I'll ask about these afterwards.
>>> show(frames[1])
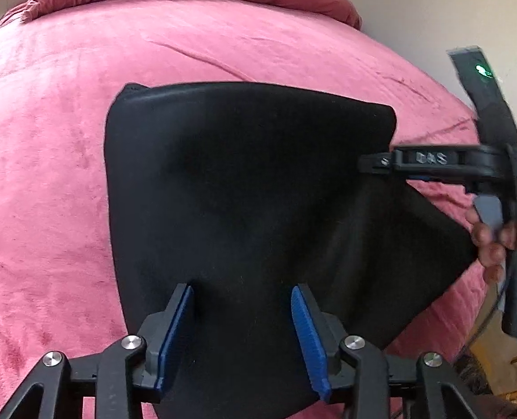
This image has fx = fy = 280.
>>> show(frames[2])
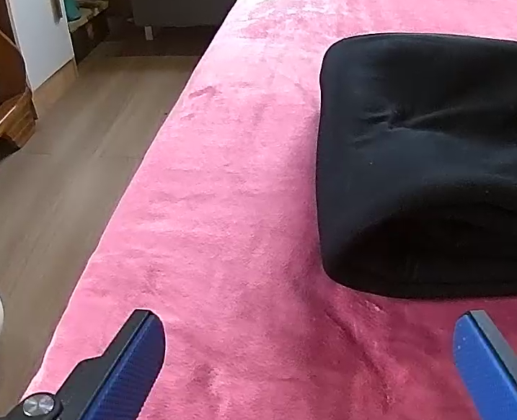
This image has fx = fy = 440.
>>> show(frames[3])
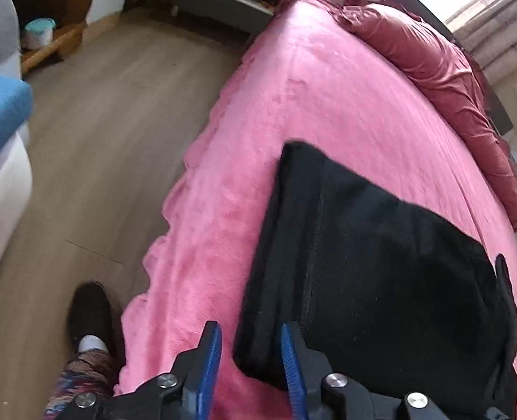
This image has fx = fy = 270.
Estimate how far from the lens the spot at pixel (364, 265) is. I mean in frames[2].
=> Maybe 25.6 cm.
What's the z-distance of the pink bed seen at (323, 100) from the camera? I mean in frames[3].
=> Around 35.4 cm.
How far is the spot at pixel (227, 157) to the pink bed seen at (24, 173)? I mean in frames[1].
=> About 21.0 cm.
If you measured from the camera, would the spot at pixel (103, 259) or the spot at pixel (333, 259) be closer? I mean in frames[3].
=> The nearer one is the spot at pixel (333, 259).
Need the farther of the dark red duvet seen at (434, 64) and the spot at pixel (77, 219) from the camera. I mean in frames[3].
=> The dark red duvet seen at (434, 64), by depth.
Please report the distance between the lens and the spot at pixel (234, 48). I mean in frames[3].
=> About 132.2 cm.
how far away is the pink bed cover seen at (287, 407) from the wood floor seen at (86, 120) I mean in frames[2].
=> 131.0 cm
